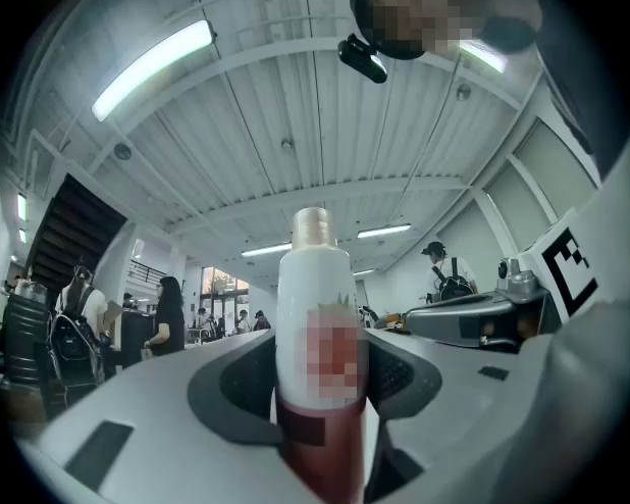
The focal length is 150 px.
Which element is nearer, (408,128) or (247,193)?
(408,128)

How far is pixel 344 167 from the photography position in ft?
6.443

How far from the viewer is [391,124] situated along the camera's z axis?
139.6cm

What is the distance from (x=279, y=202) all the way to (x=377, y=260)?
13.738 ft

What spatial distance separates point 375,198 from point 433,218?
1.981 metres

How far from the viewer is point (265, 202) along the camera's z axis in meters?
2.187

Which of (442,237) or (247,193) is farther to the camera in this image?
(442,237)

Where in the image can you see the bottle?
(317, 371)

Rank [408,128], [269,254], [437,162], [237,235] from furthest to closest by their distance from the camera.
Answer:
[269,254] > [237,235] > [437,162] > [408,128]

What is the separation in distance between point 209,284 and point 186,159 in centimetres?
453.2

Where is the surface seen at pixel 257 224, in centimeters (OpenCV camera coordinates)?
(-111.2, -52.5, 285.4)

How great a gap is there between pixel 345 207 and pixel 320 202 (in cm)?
50.4

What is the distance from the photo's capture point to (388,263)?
5.253 metres

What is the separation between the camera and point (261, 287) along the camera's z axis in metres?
5.120

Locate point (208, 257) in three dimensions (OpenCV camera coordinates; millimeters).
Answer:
(-2612, 130, 3348)

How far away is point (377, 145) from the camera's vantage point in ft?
5.455

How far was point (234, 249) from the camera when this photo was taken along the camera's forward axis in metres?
3.555

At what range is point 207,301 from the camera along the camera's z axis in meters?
4.522
